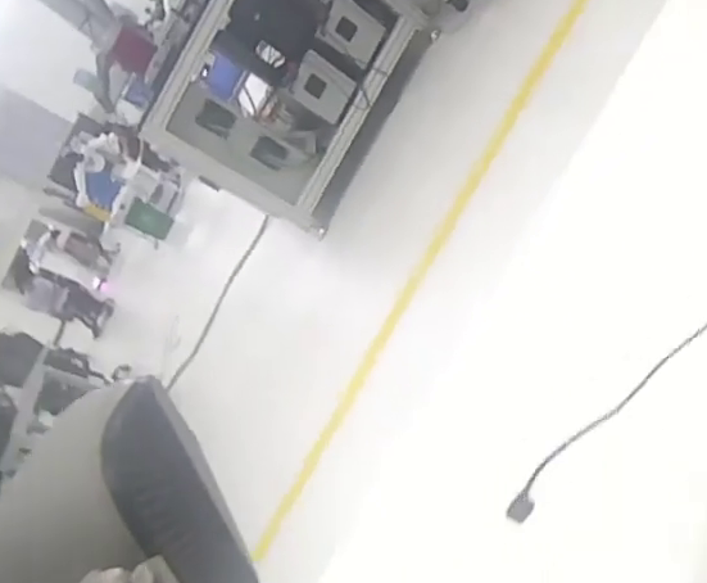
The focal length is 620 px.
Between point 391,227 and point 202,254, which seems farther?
point 202,254

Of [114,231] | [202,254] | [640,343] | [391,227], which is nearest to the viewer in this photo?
[640,343]

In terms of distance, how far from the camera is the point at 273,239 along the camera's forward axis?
13.829 ft

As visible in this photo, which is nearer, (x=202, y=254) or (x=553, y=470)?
(x=553, y=470)

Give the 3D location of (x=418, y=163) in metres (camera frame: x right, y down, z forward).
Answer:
(0.291, -0.558, 2.828)

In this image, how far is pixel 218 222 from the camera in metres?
5.72

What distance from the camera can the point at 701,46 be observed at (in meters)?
0.58

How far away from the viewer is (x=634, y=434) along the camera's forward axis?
438 millimetres

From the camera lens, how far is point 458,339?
6.393 ft

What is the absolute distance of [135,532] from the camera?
82 millimetres

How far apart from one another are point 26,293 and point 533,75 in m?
5.42

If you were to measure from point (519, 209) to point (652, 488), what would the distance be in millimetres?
1675

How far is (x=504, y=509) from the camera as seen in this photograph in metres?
0.52

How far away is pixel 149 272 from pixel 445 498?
22.586 feet

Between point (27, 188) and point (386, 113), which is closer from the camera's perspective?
point (386, 113)

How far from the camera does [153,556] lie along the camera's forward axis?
8.0cm

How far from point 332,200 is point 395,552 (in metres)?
3.05

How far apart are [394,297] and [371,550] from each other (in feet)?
5.93

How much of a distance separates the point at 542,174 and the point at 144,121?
192.2cm

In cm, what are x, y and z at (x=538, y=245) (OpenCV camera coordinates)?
(19.7, -5.2, 65.8)

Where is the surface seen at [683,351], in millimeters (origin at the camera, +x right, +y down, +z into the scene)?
(251, 41, 435)

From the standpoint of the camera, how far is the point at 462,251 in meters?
2.17

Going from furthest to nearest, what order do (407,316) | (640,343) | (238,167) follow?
(238,167), (407,316), (640,343)
